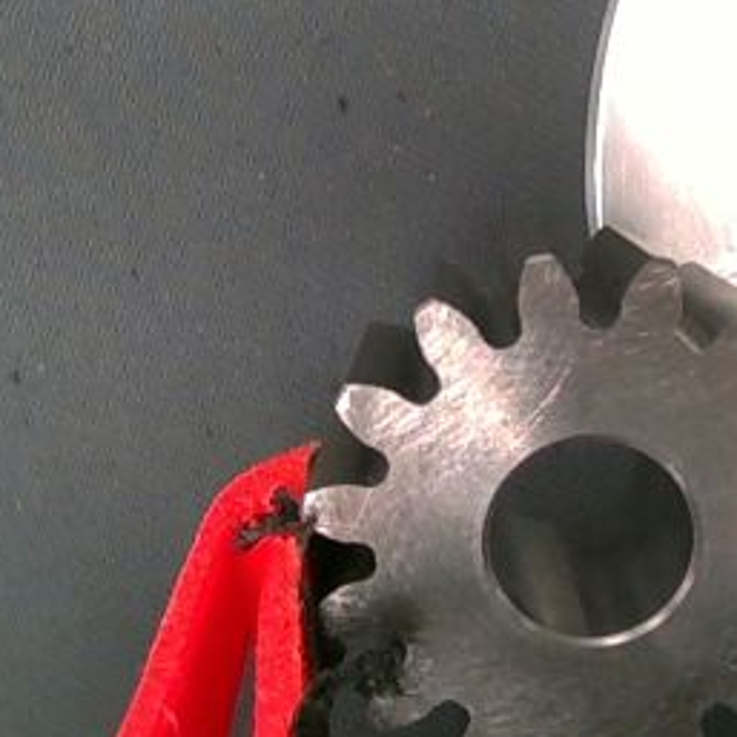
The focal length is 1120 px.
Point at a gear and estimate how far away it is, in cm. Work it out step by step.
Position in the image: (552, 583)
Opposite edges: (468, 709), (726, 315)
Size in the image = √((726 - 468)² + (709 - 315)²) = 471 px
True size ≈ 3.4 cm
Depth = focal length × true size / size in the image = 1120 × 3.4 / 471 = 8.1 cm
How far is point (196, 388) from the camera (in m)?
0.138
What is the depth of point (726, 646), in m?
0.080
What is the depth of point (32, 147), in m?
0.134
